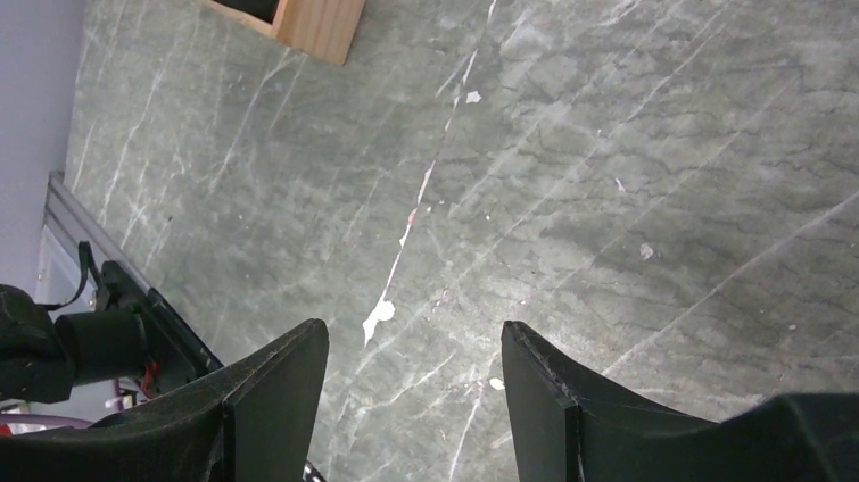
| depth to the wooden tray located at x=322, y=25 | 10.7 inches |
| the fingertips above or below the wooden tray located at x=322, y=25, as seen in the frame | below |
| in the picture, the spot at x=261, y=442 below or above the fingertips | below |
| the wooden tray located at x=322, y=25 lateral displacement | left: 2.2 inches |
